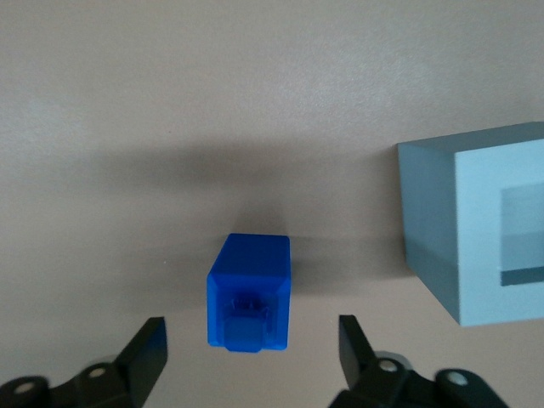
Q: gripper pushed 1 centimeter where it points... still short of the bright blue plastic block at (250, 274)? Return a boolean.
A: True
Q: What planar nudge makes the fingers point straight at the bright blue plastic block at (250, 274)?
A: 0.4 centimeters to the left, 1.3 centimeters up.
